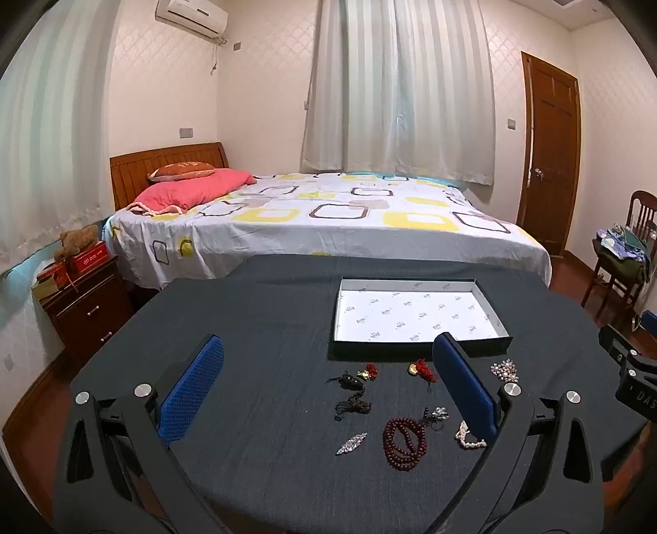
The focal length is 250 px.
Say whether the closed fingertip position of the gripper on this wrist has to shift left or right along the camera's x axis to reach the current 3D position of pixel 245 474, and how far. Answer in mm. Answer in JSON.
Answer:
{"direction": "left", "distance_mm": 97}

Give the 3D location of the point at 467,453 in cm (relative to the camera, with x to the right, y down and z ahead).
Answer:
(17.4, 23.6, 21.6)

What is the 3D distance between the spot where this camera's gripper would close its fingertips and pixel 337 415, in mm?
232

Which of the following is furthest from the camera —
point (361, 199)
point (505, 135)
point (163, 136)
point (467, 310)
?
point (505, 135)

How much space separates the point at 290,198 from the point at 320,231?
51.3cm

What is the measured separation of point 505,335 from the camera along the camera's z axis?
0.379 meters

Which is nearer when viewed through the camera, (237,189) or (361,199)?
(361,199)

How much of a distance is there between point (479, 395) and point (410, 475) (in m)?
0.249

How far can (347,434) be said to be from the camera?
0.875 feet

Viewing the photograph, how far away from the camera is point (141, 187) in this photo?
1226 millimetres

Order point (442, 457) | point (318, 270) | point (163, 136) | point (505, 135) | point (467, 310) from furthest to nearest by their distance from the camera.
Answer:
point (505, 135) → point (163, 136) → point (318, 270) → point (467, 310) → point (442, 457)

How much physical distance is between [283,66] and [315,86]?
409mm

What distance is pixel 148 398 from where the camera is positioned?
0.056 metres

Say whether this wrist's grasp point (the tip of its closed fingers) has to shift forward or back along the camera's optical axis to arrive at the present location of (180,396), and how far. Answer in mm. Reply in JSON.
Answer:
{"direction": "back", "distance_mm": 64}

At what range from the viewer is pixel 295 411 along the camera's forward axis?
0.979ft

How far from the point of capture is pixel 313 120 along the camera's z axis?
186.6cm

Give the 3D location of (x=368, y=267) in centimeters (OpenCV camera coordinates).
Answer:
(11.2, 0.5, 70.1)

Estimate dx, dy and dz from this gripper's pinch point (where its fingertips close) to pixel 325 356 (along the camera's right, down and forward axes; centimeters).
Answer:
(-0.5, 11.3, 26.4)

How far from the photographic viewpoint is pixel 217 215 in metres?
0.968

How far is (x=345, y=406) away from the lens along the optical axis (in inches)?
11.98

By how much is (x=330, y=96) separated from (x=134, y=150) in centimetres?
154.6

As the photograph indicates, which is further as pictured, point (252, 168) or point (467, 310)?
point (252, 168)

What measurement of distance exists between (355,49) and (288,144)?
1045mm

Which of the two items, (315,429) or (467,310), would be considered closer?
(315,429)

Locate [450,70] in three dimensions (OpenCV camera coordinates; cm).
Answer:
(98.9, -158.4, 142.7)

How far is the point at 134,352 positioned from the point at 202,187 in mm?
1158

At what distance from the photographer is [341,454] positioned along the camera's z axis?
240mm
